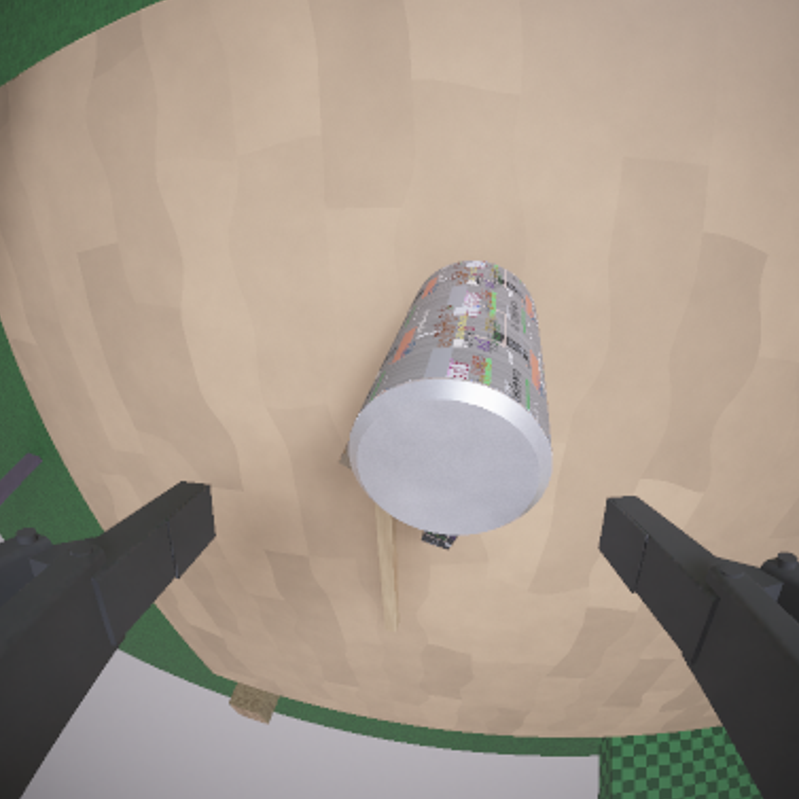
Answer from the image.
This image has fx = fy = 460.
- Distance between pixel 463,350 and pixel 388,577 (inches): 11 inches
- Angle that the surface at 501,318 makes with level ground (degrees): 90 deg
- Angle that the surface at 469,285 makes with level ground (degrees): 90 deg
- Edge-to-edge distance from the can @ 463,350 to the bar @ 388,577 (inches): 4 inches
